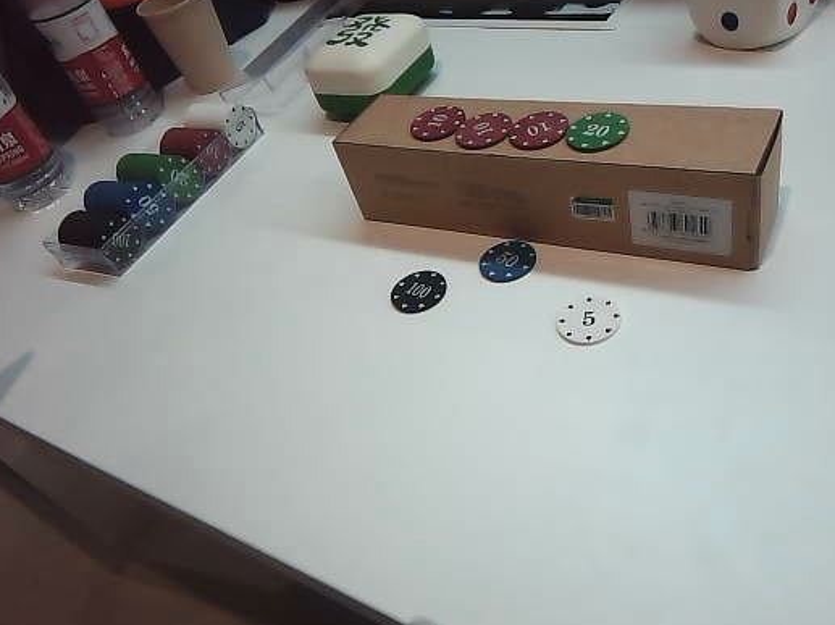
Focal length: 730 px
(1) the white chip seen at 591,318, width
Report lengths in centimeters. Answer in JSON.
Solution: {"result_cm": 3.7}
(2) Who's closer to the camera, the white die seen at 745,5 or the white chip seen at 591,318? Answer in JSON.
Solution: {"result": "white chip"}
